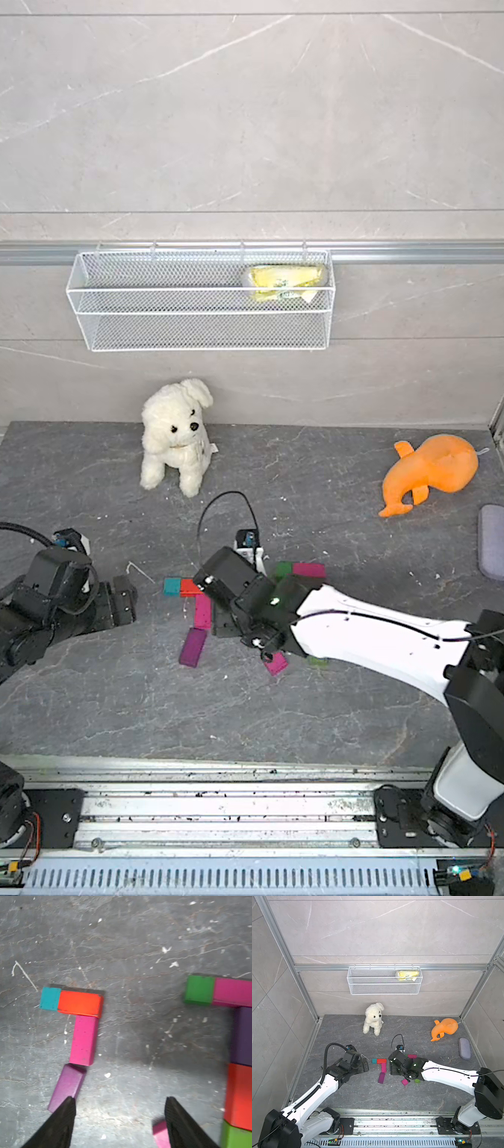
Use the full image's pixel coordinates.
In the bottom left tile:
In the eye-in-hand camera, the up/down gap between the gripper's aim and the dark purple block at x=250, y=1037 is 4 millimetres up.
The small loose pink block at x=160, y=1136 sits 105 millimetres from the gripper's fingertips.
For the fingers to line up with the light green block at x=240, y=1138, the hand should shift 124 millimetres to the right.
To face the pink top block at x=241, y=993 head-on, the arm should shift in its camera frame up.
Projected onto the approach axis, the distance from the fingertips to the pink top block at x=241, y=993 comes to 98 millimetres.
The estimated depth of the light green block at x=240, y=1138 from the camera is 149 millimetres.
